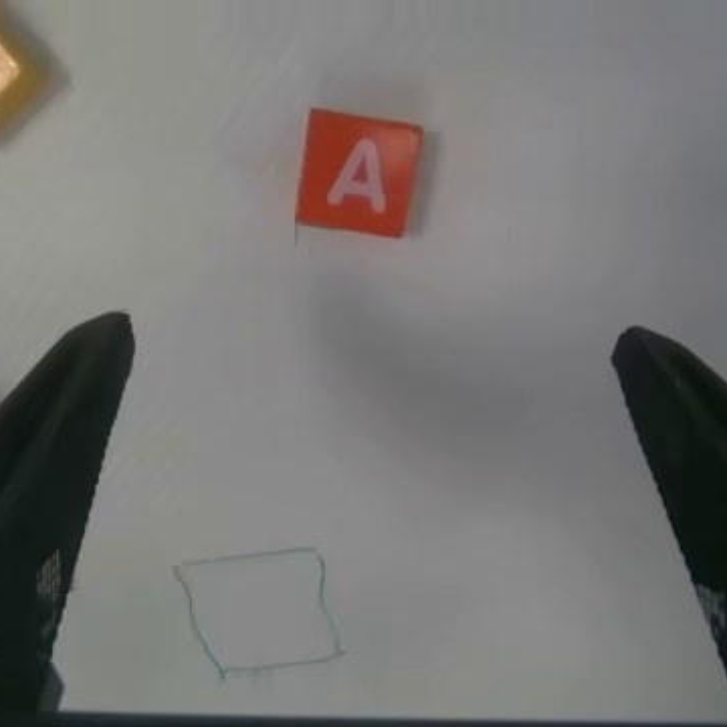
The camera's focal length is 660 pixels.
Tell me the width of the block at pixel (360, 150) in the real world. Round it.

About 1 in.

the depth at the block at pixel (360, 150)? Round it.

About 7 in.

